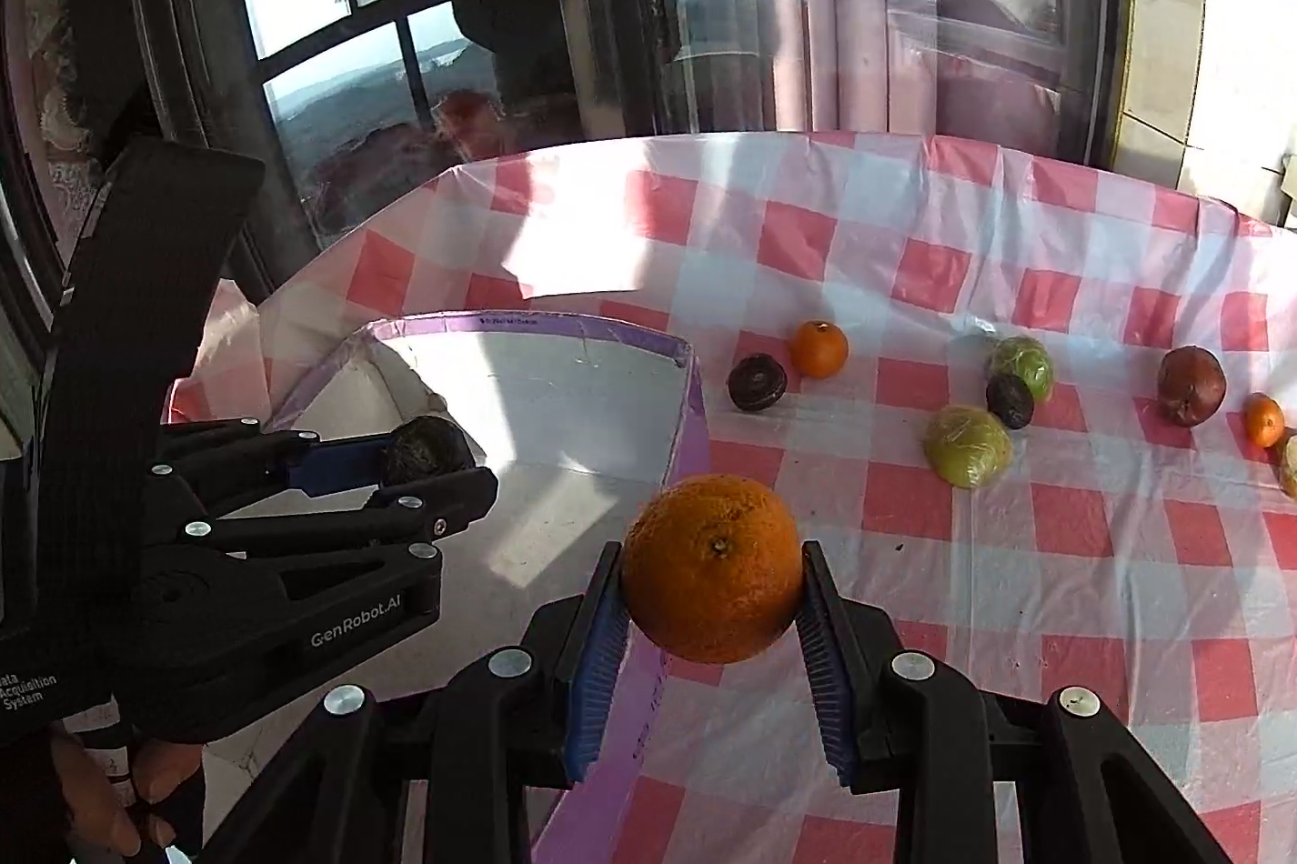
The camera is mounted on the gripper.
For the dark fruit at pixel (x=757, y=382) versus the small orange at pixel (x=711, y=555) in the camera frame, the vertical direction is up.
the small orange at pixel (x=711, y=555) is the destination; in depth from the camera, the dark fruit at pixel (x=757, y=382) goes closer
